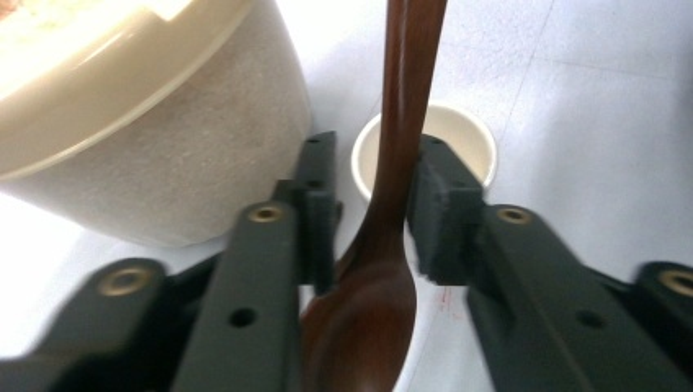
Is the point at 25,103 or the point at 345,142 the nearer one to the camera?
the point at 25,103

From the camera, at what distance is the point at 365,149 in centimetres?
16.9

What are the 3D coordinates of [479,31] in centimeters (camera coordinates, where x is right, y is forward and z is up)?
(10.4, 27.7, 12.9)

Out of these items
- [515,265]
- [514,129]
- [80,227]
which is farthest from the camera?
[80,227]

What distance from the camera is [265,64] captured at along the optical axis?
6.72 inches

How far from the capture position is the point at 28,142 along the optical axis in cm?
11.2

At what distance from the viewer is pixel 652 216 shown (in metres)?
0.188

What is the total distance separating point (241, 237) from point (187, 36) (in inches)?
3.23

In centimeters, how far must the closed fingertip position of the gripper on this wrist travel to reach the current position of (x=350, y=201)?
12.5

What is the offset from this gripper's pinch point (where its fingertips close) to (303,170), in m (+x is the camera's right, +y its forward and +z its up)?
(-0.016, -0.012, 0.002)

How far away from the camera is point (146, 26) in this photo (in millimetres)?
108

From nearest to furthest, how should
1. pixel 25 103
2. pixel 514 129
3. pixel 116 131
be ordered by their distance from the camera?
pixel 25 103 → pixel 116 131 → pixel 514 129

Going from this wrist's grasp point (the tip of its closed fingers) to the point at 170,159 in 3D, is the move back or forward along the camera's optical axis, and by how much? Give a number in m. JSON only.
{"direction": "forward", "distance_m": 0.048}

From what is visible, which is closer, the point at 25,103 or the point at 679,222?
the point at 25,103

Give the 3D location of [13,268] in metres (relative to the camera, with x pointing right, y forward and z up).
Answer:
(-0.254, 0.269, -0.055)

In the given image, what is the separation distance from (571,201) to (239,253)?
7.85 inches

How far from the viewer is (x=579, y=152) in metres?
0.213

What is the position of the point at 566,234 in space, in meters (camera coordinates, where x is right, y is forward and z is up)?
(0.121, 0.194, -0.021)

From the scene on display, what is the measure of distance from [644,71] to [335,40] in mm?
225

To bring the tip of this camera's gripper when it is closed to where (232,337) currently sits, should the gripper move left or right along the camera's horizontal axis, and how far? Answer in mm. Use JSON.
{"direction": "left", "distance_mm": 21}

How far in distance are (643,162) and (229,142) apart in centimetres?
22.9

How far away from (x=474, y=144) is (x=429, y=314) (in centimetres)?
9.4

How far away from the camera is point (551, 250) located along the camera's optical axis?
6.8 cm

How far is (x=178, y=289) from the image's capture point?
2.83 inches

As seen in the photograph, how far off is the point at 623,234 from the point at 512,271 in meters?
0.171

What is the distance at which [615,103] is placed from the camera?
0.223 m

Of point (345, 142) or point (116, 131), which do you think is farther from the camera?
point (345, 142)
